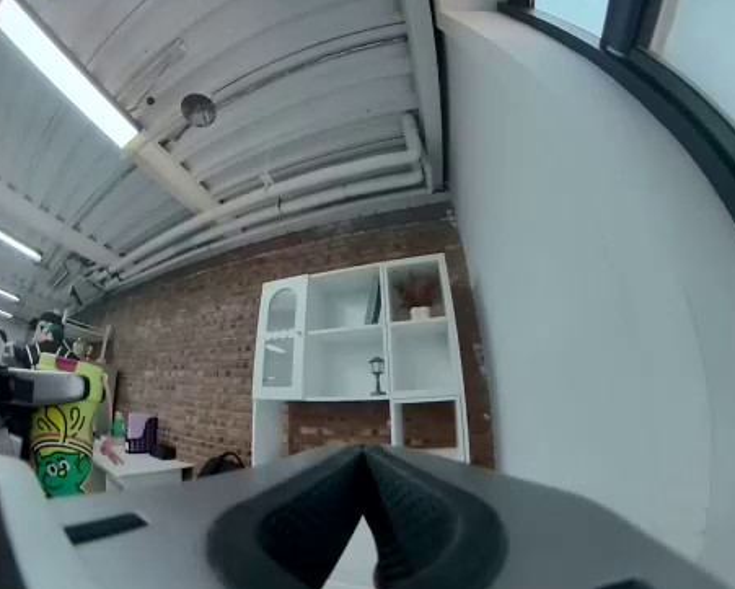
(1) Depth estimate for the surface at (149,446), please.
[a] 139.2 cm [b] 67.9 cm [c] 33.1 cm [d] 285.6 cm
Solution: [a] 139.2 cm
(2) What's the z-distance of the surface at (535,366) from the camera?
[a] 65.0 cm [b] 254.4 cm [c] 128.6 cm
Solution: [a] 65.0 cm
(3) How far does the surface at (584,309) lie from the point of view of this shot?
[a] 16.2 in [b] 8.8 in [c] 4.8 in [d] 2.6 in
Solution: [a] 16.2 in
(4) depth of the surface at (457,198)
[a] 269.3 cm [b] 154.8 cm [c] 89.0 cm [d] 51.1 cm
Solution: [b] 154.8 cm
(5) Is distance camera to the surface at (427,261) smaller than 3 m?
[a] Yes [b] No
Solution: [a] Yes
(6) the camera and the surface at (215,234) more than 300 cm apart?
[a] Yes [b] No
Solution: [b] No
